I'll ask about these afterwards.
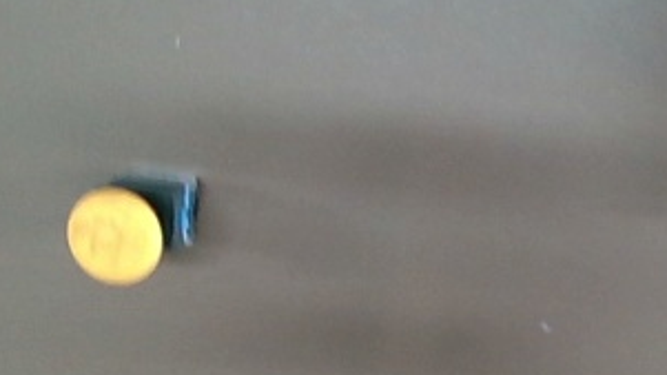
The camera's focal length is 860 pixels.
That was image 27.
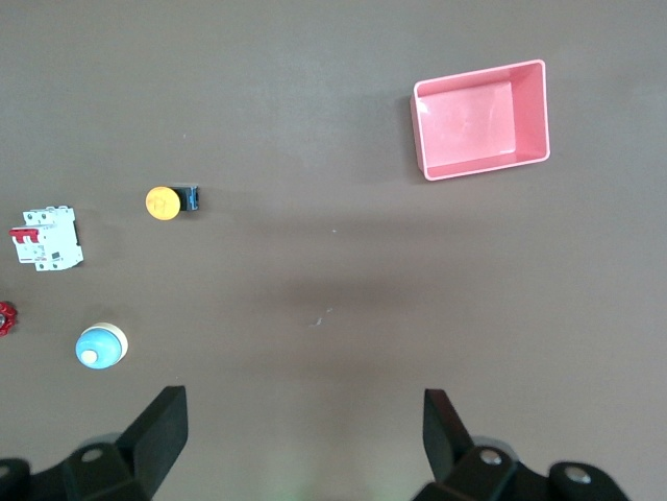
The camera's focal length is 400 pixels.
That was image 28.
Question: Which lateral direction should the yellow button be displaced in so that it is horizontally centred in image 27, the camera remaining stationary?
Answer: Right

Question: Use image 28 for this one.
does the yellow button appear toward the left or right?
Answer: Left

